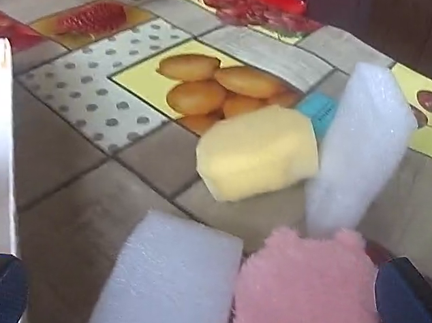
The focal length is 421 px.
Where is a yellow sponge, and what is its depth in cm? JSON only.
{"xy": [257, 151], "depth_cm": 20.3}
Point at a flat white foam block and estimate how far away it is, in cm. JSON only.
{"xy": [153, 322], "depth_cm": 14.9}
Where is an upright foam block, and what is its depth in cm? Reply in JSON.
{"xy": [355, 151], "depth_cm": 17.5}
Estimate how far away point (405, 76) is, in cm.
35.4
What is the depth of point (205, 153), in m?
0.219
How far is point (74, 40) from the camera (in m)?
0.345
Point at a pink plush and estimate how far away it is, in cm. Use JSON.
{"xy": [306, 308], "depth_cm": 14.4}
